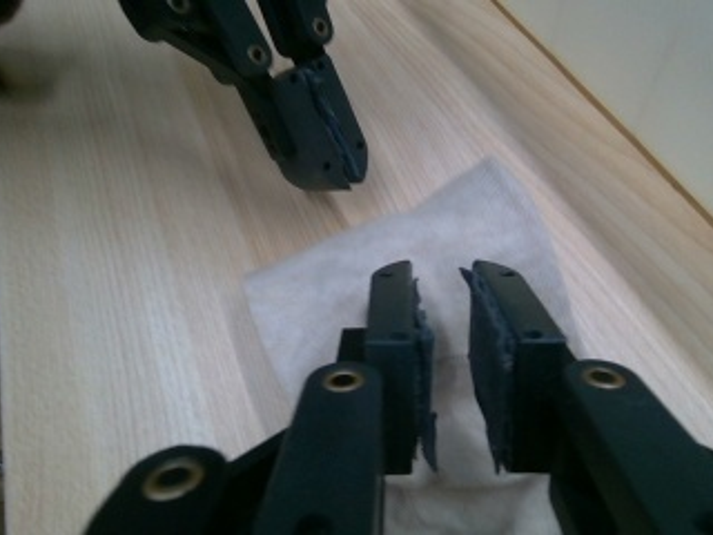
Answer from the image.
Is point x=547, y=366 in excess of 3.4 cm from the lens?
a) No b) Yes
b) Yes
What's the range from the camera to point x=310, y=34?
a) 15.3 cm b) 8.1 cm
a) 15.3 cm
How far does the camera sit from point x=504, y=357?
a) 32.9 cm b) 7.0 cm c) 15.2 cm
b) 7.0 cm
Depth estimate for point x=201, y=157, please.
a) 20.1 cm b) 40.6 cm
a) 20.1 cm
